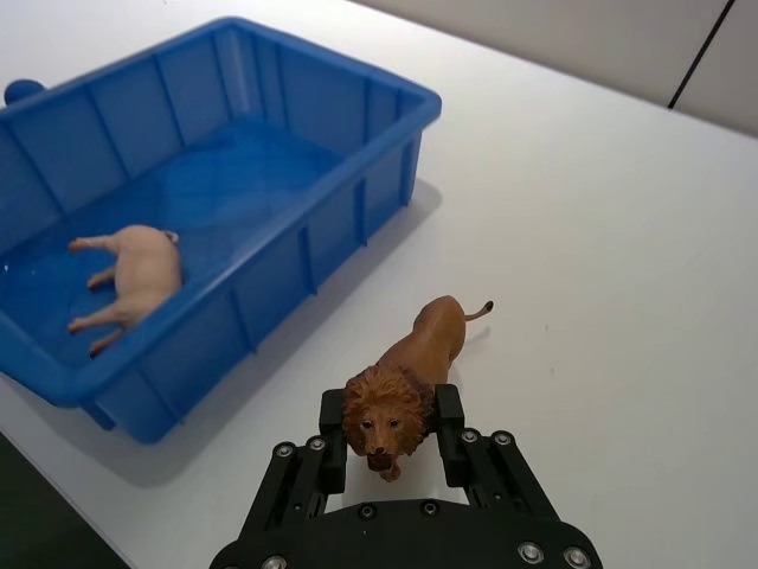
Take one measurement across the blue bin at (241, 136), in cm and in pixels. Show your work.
Actual span ≈ 18.0 cm
Opposite edges: (72, 80), (291, 310)
Span in pixels = sqrt((291 - 72)^2 + (310 - 80)^2) = 318 px
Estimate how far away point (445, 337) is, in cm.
19.1
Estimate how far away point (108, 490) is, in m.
0.195
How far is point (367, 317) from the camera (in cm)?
25.6
